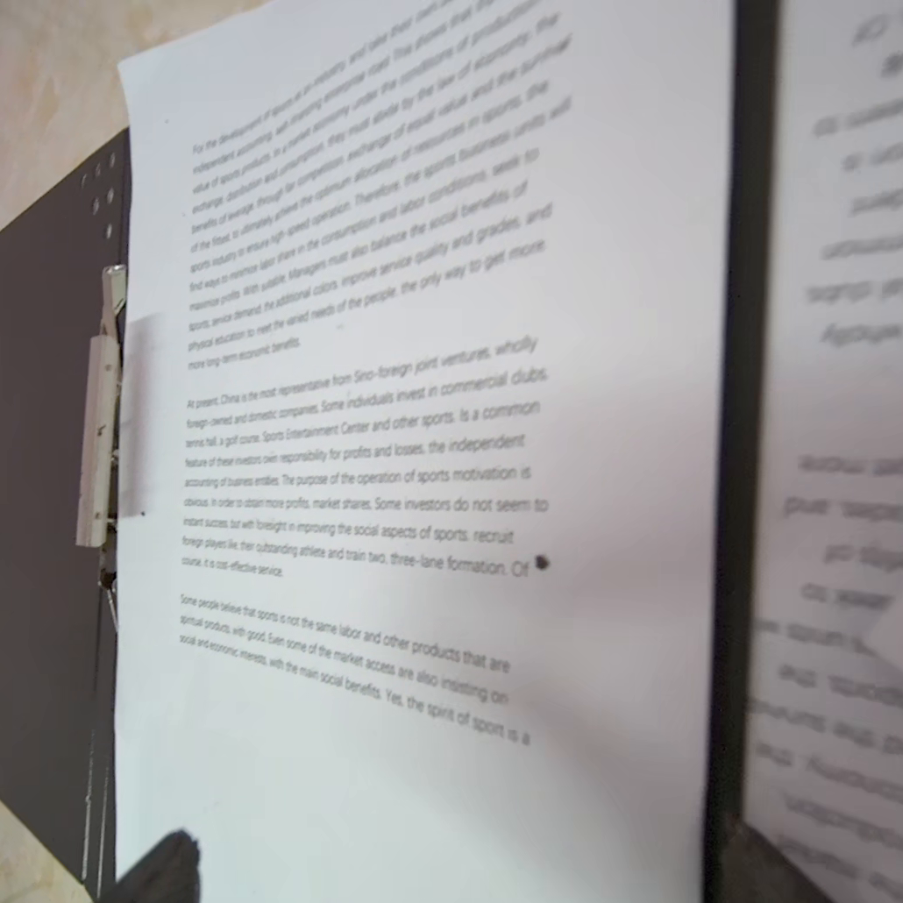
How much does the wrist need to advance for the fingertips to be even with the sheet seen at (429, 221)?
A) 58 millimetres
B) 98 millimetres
B
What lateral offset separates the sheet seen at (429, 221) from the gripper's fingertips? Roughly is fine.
Left by 5 millimetres
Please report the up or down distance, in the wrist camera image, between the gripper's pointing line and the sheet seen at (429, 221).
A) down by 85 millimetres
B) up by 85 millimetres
B
